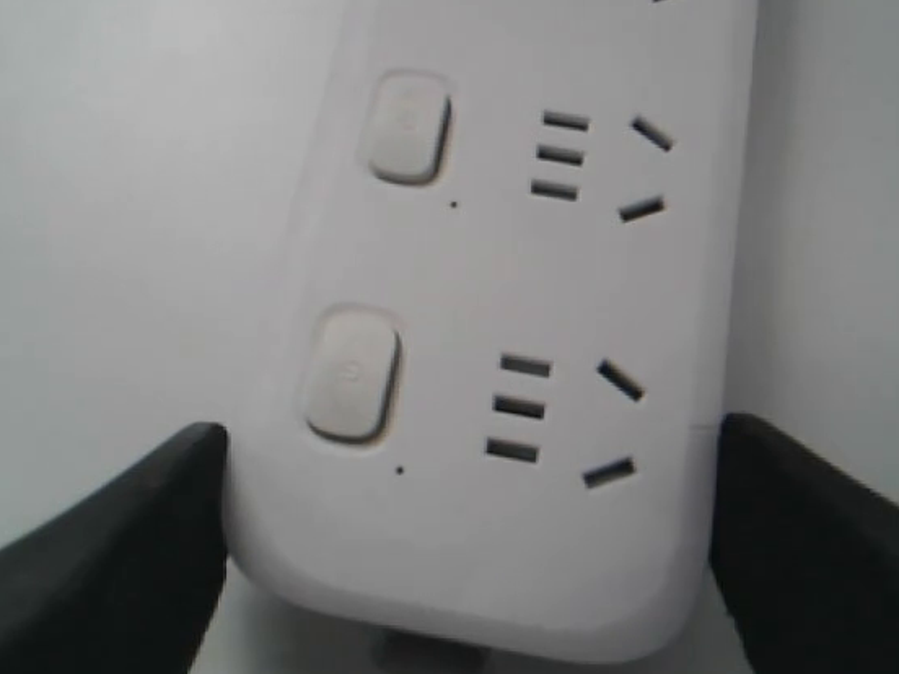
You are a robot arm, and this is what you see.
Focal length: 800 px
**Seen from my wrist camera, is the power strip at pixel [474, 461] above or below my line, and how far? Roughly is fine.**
Up by 11 mm.

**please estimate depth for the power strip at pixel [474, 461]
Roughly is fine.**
111 mm.

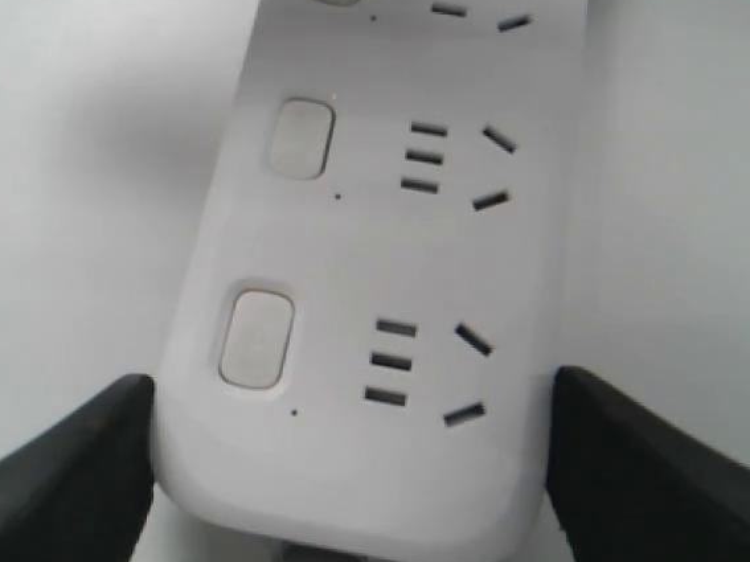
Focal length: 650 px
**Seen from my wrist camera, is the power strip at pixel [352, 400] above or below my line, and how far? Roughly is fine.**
Up by 12 mm.

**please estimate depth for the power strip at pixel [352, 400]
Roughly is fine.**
111 mm.

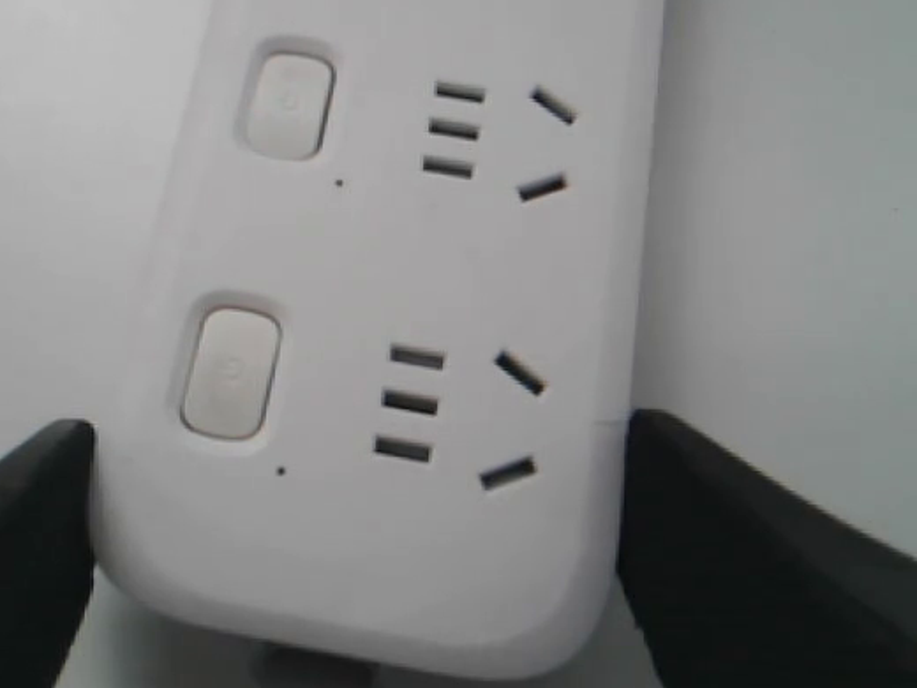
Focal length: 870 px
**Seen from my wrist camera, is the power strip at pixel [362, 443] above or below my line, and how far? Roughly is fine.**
Up by 13 mm.

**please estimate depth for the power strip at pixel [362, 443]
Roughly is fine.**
112 mm.

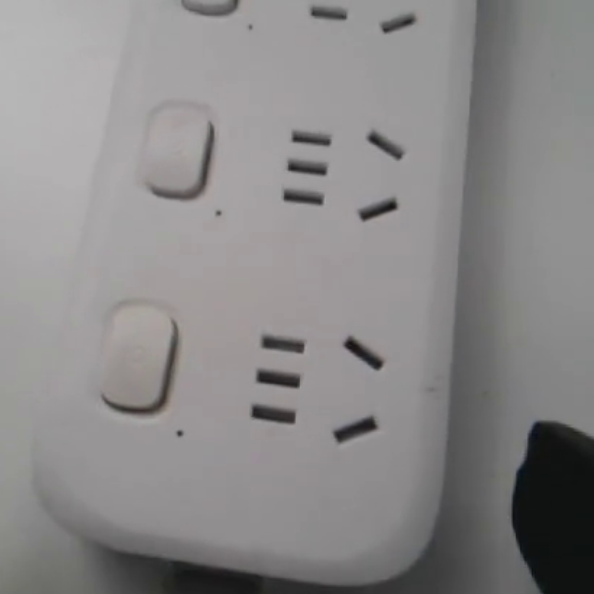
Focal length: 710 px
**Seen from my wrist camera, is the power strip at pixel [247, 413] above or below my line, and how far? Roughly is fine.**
Up by 14 mm.

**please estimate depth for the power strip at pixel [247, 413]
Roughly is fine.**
120 mm.

